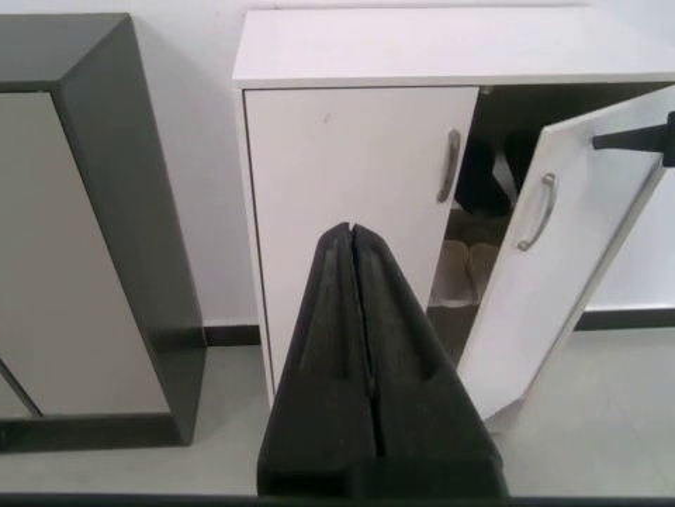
Input: What's the range from the camera to the spot at column 436, row 183?
Output: 22.5 in
Input: What is the distance between the camera and the spot at column 228, row 314?
Output: 41.0 in
Input: Give me the depth of the spot at column 537, row 359.
Output: 31.4 in
